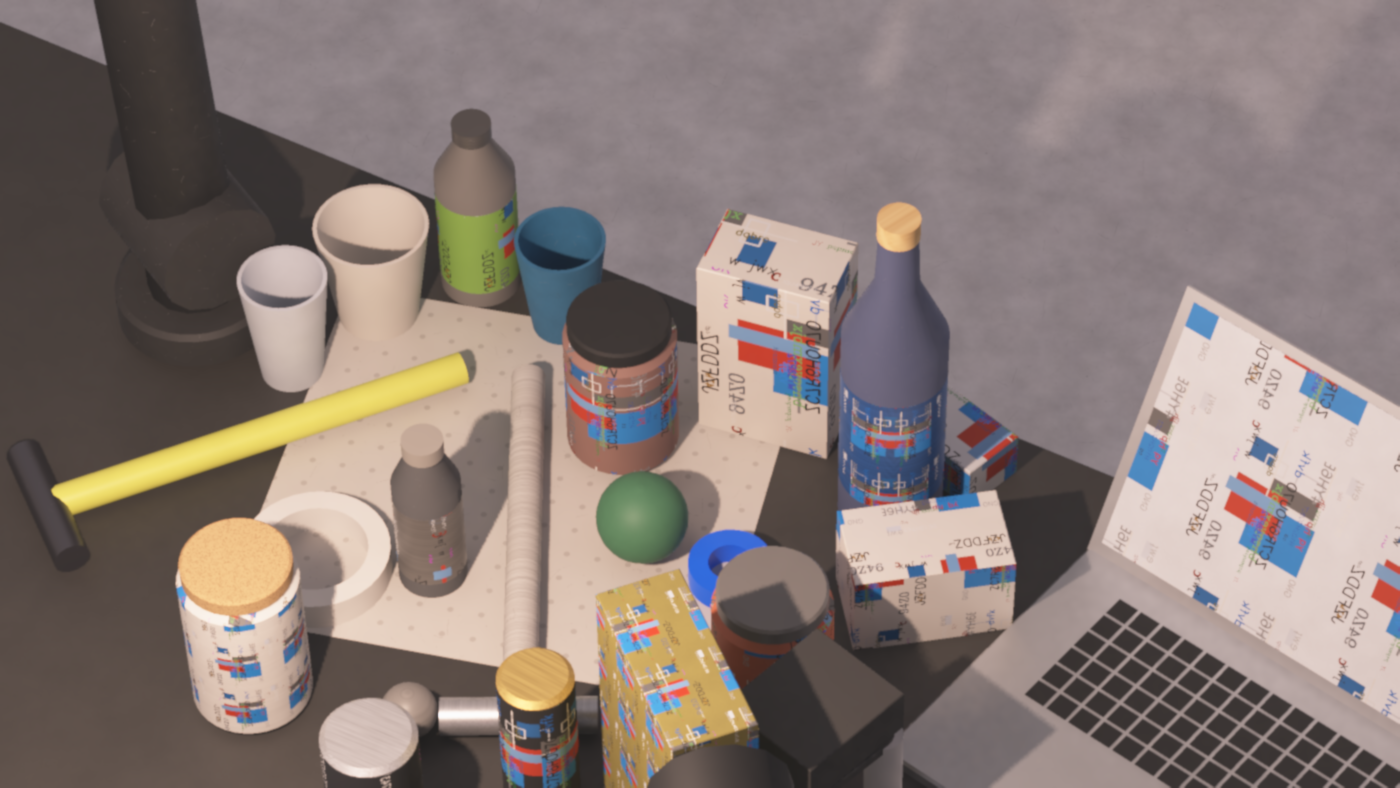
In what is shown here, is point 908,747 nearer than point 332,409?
Yes

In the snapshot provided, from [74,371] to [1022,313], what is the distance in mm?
1474

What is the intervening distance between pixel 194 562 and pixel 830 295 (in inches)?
19.28

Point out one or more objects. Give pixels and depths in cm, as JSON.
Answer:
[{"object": "bottle", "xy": [476, 214], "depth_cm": 329.5}, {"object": "jar", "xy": [621, 377], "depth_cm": 317.0}]

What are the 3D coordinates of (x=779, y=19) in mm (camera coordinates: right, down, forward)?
(87, -410, 4863)

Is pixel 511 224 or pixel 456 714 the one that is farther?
pixel 511 224

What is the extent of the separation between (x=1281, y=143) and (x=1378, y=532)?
67.88 inches

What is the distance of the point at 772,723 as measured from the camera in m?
2.932

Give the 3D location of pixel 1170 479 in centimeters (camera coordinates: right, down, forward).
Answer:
(33.2, 6.0, 313.7)

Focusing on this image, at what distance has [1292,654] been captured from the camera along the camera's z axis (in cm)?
310.9

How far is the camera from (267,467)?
326.6cm

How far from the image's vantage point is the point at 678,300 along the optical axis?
11.066 ft

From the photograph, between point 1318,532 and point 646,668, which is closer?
point 646,668

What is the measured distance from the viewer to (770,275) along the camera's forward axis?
3157mm

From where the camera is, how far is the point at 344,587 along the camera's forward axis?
3.157 metres

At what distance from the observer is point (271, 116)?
4.771 m

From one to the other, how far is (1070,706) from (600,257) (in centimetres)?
49.8

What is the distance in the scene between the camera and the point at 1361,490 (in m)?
3.049
